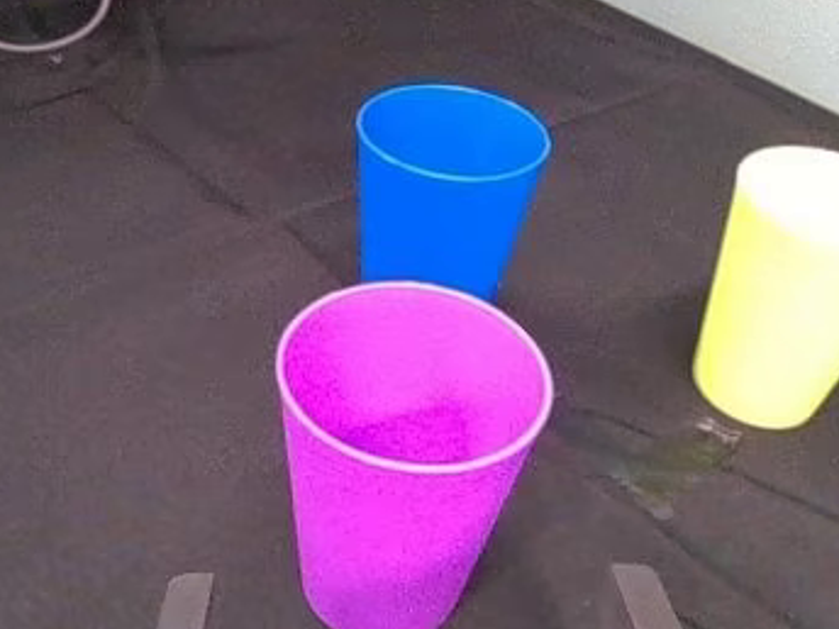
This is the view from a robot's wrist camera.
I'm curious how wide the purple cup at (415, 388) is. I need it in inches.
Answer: 2.2 inches
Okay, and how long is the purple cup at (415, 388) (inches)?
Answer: 3.5 inches
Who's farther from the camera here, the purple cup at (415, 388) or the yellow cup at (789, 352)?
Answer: the yellow cup
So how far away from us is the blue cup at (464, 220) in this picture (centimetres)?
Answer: 30.1 centimetres
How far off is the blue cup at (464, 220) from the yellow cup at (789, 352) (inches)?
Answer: 4.5 inches
